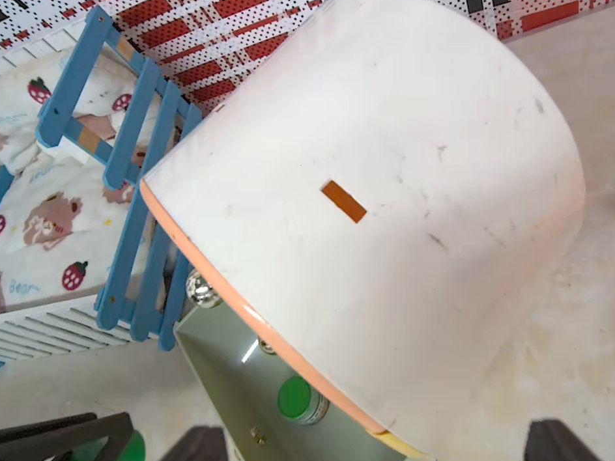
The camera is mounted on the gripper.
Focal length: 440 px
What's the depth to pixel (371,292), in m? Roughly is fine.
0.19 meters
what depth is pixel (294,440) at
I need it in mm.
392 millimeters
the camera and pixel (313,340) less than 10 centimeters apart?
no
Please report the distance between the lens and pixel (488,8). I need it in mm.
511 millimeters
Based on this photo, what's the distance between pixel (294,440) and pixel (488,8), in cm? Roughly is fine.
50 centimeters
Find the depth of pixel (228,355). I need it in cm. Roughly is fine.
43 centimeters
